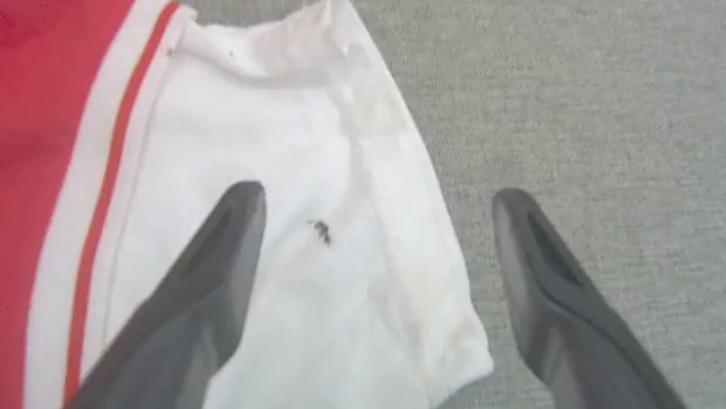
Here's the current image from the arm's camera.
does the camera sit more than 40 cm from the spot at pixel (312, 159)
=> No.
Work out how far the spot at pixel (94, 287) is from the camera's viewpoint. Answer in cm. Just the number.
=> 14
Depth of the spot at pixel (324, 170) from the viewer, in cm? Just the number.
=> 16
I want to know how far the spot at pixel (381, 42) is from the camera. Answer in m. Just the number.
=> 0.19
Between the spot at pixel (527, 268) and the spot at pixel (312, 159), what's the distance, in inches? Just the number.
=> 3
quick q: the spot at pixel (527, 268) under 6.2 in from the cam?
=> Yes.
